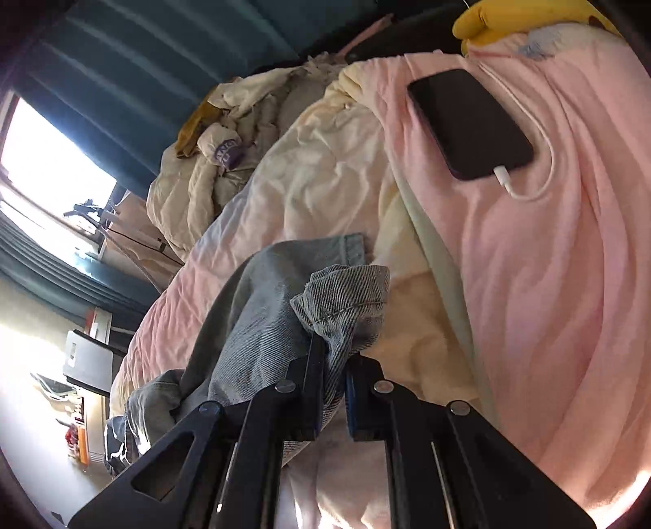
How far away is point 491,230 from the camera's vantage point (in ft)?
0.45

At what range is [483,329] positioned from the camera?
0.13 m

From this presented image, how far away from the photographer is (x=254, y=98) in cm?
61.4

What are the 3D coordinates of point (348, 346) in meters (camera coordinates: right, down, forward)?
(0.008, 0.031, 0.104)

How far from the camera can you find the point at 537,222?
11.4 cm

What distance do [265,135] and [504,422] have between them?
831 millimetres

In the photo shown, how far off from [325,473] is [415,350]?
127 millimetres

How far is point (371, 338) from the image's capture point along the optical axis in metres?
0.11

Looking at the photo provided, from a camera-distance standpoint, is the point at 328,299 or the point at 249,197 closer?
the point at 328,299

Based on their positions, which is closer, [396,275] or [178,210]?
[396,275]

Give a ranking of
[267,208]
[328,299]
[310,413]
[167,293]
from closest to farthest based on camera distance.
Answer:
1. [310,413]
2. [328,299]
3. [267,208]
4. [167,293]

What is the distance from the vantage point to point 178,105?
2.707 feet

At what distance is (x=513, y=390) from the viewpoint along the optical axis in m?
0.10

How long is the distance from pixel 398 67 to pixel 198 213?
759mm

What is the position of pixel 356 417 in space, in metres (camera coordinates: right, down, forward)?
(0.008, 0.046, 0.071)

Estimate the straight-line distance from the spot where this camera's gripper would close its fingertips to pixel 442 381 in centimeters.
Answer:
8.3

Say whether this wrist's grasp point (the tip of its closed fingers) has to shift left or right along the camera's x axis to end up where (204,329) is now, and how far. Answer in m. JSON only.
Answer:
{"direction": "left", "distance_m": 0.141}

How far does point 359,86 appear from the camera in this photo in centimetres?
27.7

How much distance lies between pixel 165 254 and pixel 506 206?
1.35m

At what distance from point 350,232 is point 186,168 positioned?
91.8 centimetres

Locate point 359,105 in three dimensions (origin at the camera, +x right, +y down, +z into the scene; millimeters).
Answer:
(42, -240, 296)

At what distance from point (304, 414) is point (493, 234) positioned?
0.15m

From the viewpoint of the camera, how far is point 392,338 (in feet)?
0.53

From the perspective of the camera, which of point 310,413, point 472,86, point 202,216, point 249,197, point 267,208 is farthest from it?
point 202,216

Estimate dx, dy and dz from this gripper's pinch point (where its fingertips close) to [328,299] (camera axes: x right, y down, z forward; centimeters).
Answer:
(-0.2, -2.5, -1.8)

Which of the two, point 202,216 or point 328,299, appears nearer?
point 328,299

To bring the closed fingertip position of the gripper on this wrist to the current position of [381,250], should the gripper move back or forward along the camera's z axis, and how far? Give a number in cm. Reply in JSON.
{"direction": "forward", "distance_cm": 5.3}
